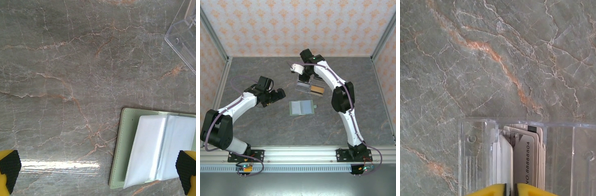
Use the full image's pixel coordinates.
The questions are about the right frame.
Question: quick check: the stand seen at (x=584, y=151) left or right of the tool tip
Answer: right

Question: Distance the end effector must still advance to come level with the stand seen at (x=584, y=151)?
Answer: around 8.7 cm

